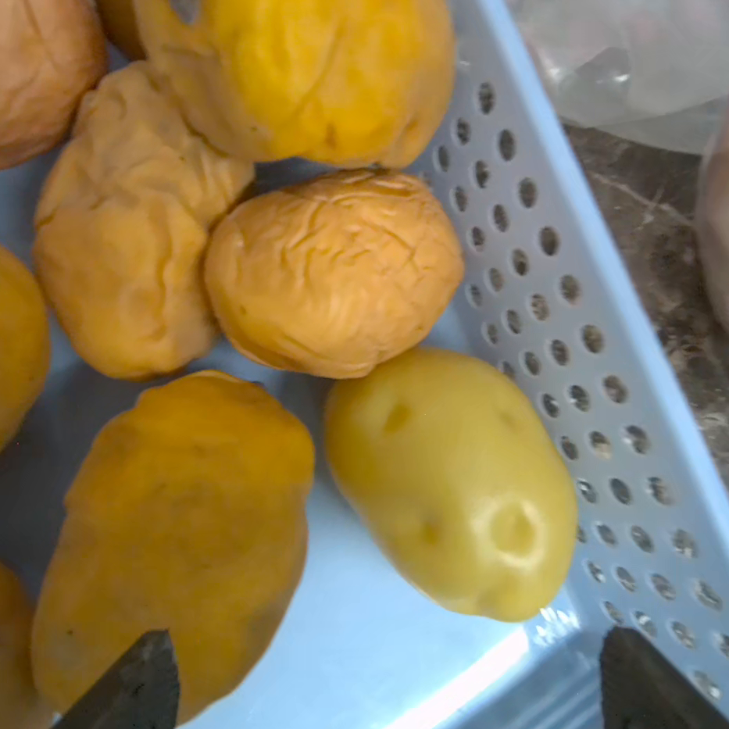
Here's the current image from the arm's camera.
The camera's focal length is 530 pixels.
After a horizontal flip of the picture, would the yellow-green potato at (449, 473) sit further to the left or right than the wrinkled orange potato at (334, 258)? left
If a wiper moved leftward across the whole photo, which would it pass later, the wrinkled orange potato at (334, 258) or the yellow-green potato at (449, 473)? the wrinkled orange potato
